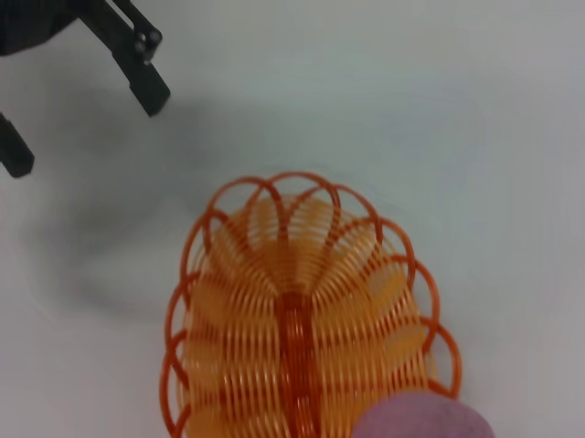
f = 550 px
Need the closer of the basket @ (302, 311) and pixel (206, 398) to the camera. Pixel (206, 398).
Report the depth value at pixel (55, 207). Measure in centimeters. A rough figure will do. Around 29 cm.
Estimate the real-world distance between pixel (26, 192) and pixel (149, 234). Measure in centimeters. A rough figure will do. Around 7 cm.
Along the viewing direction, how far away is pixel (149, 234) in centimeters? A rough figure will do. Around 29 cm.
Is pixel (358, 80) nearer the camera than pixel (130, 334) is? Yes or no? No.
